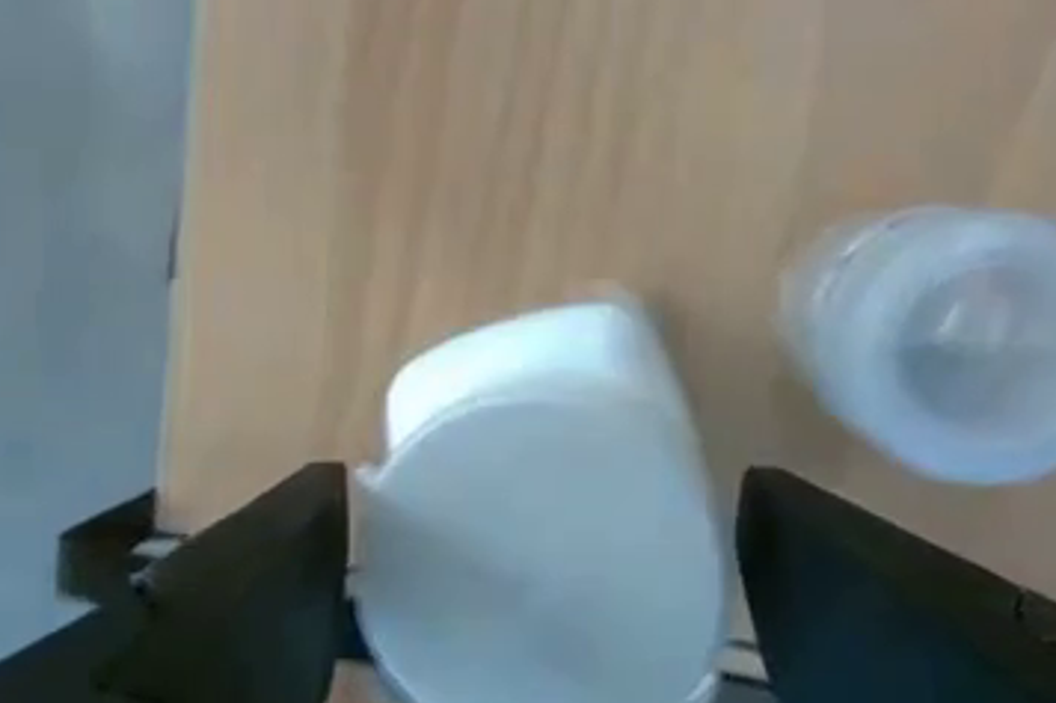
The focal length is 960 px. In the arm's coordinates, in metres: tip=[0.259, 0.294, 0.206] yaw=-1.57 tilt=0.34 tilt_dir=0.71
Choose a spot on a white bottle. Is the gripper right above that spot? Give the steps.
White bottle: at (541, 559)
Going straight down, the gripper lands at: (564, 515)
Offset right in the image ≈ 0.000 m
Offset up in the image ≈ 0.000 m
Image right, in the arm's axes = (cos(yaw), sin(yaw)) = (cos(-1.57), sin(-1.57)) = (0.001, -1.000)
Image up, in the arm's axes = (-sin(yaw), cos(yaw)) = (1.000, 0.001)
Move = offset right × image right + offset up × image up = 0.000 × (0.001, -1.000) + 0.000 × (1.000, 0.001) = (0.000, 0.000) m
Goal = tip + move = (0.259, 0.294) + (0.000, 0.000) = (0.259, 0.294) m
Distance to move = √(0.000² + 0.000²) = 0.000 m
Lined up (within 0.02 m)? 0.000 < 0.02, so yes
